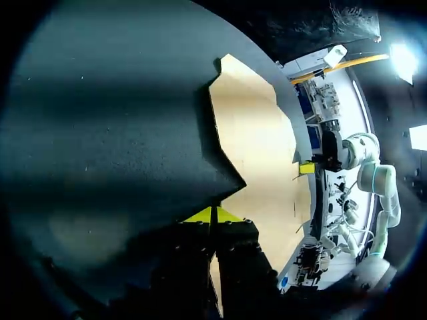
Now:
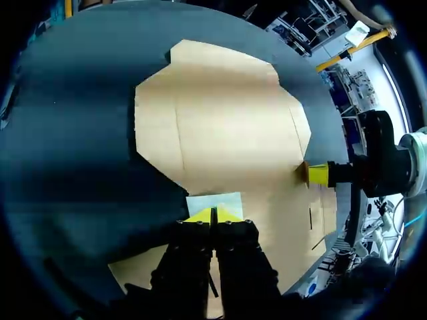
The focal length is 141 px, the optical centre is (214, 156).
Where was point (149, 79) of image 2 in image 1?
[213, 86]
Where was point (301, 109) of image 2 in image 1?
[290, 125]
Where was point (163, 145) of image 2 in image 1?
[231, 149]
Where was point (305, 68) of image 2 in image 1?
[287, 86]
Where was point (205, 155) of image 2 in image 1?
[250, 159]
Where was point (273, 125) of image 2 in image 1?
[277, 137]
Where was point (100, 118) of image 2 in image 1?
[169, 113]
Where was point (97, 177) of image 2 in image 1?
[174, 181]
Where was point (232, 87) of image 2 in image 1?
[257, 106]
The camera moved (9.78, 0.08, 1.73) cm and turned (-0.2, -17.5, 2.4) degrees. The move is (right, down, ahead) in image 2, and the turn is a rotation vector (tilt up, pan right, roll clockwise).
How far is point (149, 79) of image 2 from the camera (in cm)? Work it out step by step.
Match in image 1: (213, 86)
Lens distortion: too large to triangulate
Depth ≈ 11.0 cm
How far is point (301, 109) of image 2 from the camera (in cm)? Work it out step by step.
Match in image 1: (290, 125)
Lens distortion: too large to triangulate
Depth ≈ 21.5 cm
